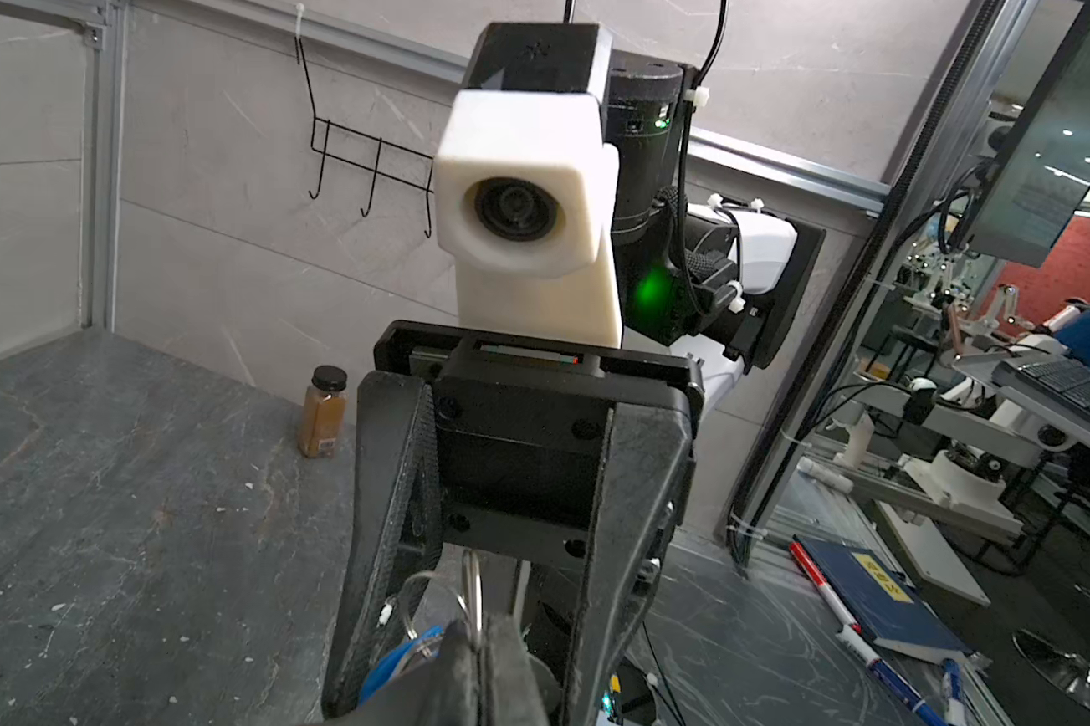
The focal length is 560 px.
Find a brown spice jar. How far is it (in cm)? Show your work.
Location: (324, 413)
Edges: (315, 457), (331, 365)
Apparent size = √((331 − 315)² + (457 − 365)²) = 93 px
Actual size ≈ 11.5 cm
Distance from the camera = focal length × actual size / apparent size = 560 × 11.5 / 93 = 69.2 cm
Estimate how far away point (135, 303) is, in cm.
89.7
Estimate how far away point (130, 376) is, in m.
0.768
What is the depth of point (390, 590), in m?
0.153
